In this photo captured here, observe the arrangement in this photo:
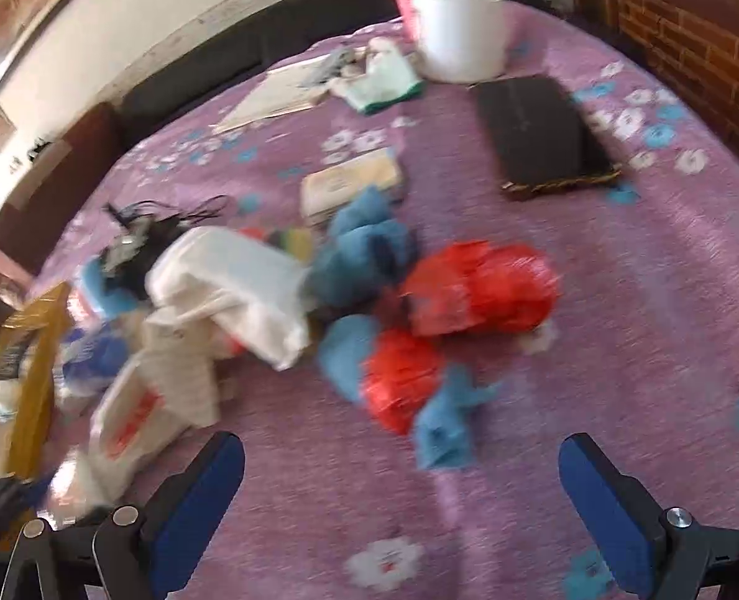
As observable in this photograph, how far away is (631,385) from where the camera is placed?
0.12 metres

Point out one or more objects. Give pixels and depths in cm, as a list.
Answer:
- white bucket (457, 26): 26.4 cm
- dark flat case (544, 138): 22.2 cm

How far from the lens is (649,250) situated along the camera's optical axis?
15.6 cm

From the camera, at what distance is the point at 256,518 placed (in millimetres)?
148

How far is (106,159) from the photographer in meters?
1.41

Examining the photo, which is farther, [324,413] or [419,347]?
[324,413]

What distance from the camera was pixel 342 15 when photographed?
114.6cm

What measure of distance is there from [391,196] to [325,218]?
4.4cm

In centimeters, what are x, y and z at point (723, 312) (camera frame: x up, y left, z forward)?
(-0.2, -16.3, 12.1)

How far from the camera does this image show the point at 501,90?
275mm

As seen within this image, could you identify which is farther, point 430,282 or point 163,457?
point 163,457

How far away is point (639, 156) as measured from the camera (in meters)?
0.19

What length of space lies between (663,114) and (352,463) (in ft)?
0.93

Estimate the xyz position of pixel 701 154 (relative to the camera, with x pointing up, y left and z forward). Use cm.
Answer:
(9.4, -19.7, 15.3)

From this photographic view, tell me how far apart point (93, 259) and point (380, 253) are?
266 mm

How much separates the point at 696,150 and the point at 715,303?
0.349 ft

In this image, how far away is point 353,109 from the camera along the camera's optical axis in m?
0.34

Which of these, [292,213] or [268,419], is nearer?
[268,419]
